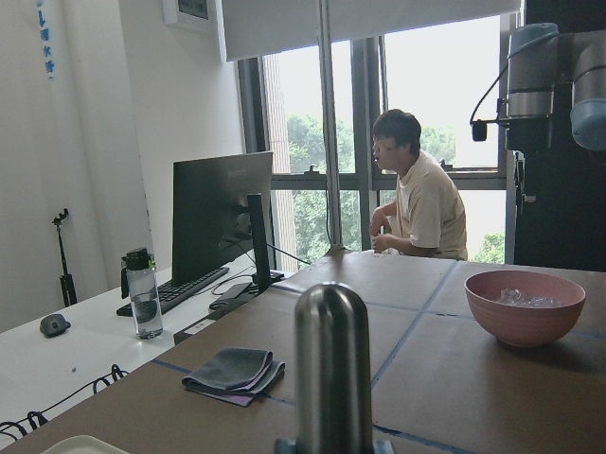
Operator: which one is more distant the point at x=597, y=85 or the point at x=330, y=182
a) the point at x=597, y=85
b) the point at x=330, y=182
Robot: b
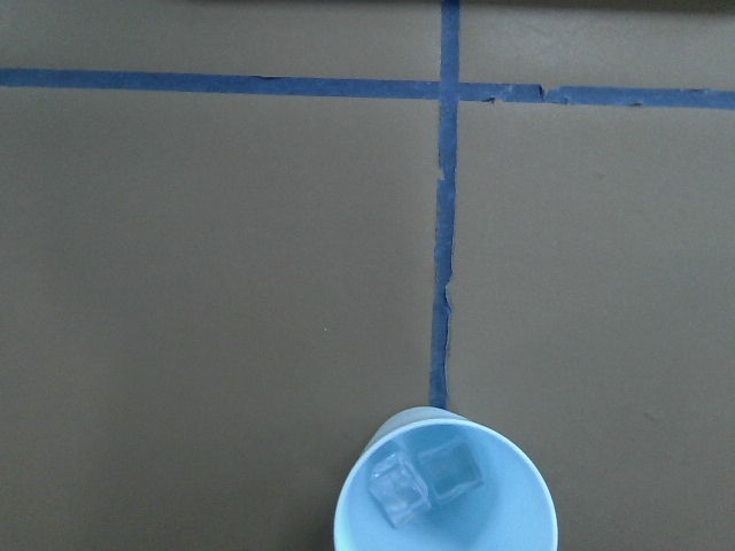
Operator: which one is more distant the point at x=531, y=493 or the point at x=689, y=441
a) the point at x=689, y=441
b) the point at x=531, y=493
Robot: a
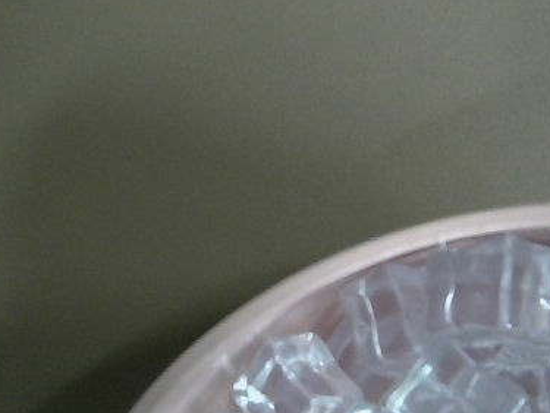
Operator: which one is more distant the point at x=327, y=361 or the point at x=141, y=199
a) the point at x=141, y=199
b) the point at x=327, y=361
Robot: a
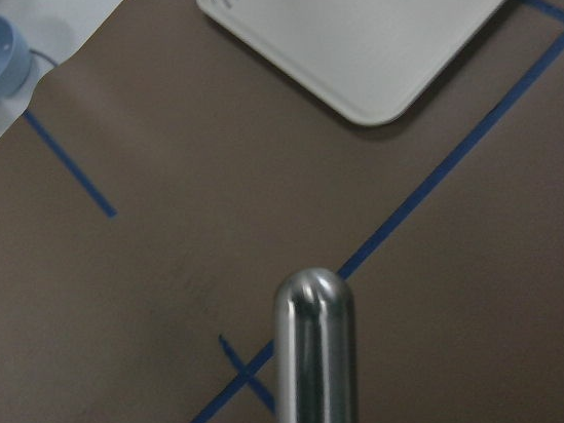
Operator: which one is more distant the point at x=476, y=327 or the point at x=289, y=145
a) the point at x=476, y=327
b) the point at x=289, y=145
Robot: b
